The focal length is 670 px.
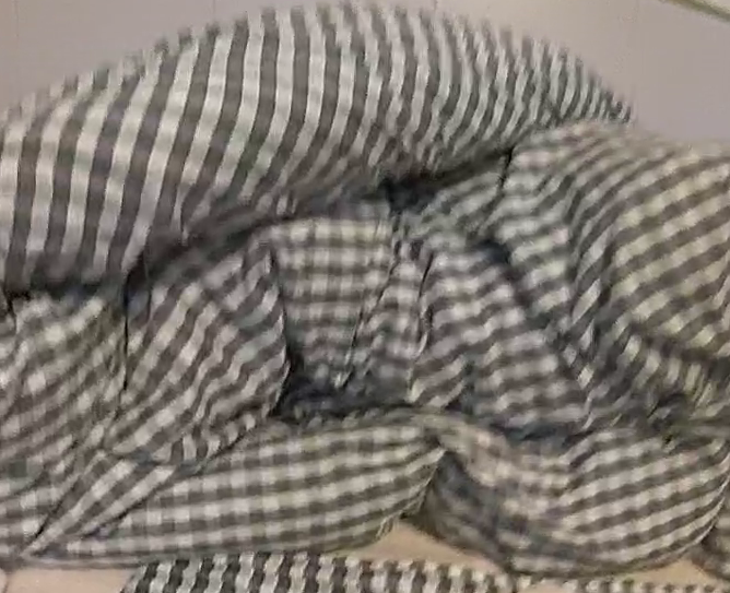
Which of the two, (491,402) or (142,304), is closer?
(142,304)

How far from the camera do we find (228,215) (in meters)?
0.38

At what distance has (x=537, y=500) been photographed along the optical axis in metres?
0.46

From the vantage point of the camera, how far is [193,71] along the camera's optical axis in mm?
356

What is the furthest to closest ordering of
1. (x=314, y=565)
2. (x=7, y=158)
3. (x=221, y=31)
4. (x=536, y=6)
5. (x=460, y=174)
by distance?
(x=536, y=6) > (x=460, y=174) > (x=314, y=565) > (x=221, y=31) > (x=7, y=158)

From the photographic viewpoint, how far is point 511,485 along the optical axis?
0.46 metres

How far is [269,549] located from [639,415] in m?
0.29

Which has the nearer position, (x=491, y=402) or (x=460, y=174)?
(x=491, y=402)

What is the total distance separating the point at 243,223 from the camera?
39.8 centimetres

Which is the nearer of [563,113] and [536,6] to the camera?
[563,113]

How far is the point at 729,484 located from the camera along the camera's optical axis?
477 mm

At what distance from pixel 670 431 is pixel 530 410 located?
11.6 cm

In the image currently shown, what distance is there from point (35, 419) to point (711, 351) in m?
0.43

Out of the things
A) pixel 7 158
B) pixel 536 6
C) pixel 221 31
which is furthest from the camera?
pixel 536 6

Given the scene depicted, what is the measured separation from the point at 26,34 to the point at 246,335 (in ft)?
3.47

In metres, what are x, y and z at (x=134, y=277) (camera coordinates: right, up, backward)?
(-0.146, 0.015, -0.420)

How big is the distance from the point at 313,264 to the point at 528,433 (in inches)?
7.92

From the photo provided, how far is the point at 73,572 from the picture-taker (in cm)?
40.9

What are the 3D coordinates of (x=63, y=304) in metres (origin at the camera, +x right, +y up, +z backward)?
(-0.169, 0.001, -0.359)

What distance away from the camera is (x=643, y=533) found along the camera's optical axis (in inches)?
17.79

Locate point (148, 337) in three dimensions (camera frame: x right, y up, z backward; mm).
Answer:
(-135, -24, -407)

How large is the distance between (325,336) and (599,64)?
3.352 ft

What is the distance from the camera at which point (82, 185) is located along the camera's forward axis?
319 millimetres
